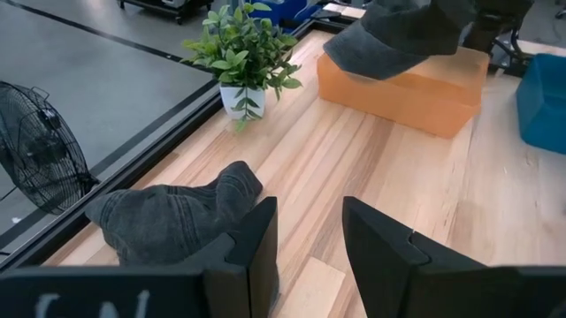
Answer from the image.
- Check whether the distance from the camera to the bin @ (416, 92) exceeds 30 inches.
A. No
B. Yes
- A. No
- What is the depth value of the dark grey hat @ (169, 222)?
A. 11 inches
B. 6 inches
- A. 11 inches
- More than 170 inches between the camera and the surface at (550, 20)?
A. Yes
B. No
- B. No
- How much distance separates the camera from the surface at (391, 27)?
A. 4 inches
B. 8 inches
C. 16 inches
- C. 16 inches
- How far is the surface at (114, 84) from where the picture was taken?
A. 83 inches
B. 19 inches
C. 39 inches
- A. 83 inches
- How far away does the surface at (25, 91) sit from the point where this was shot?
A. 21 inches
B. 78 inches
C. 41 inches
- C. 41 inches
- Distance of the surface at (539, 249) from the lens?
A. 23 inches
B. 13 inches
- B. 13 inches
